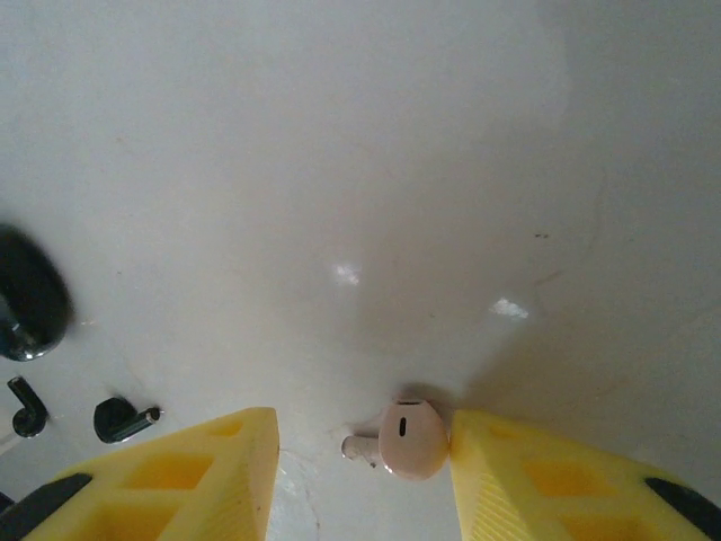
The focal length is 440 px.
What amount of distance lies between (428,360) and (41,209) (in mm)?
126

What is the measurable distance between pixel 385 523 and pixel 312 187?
0.332ft

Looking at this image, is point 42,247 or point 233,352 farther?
point 42,247

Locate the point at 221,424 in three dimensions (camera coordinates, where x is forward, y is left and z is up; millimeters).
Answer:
(81, 25, -28)

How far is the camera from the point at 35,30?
0.100 metres

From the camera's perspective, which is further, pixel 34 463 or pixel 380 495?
pixel 34 463

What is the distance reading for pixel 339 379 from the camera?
10.8 centimetres

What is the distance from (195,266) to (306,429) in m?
0.055

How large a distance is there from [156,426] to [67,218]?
0.086m

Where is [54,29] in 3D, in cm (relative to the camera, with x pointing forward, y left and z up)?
(9.7, 6.7, 5.3)

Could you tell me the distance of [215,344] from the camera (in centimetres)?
12.5

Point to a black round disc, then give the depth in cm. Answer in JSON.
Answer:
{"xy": [28, 293], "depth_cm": 14.1}

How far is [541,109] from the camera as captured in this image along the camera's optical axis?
6.2 centimetres

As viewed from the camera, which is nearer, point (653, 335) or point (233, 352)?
point (653, 335)

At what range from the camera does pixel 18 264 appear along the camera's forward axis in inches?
5.53

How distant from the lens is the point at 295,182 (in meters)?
0.087

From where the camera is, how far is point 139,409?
0.559 feet

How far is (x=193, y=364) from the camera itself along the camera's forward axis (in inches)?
5.36
